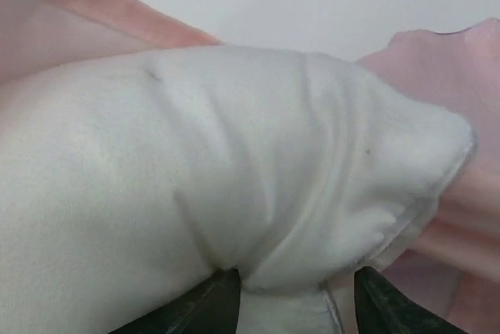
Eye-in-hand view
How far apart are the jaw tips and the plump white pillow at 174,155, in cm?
5.9 cm
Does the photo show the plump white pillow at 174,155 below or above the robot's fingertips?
above
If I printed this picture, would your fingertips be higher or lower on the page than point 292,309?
higher
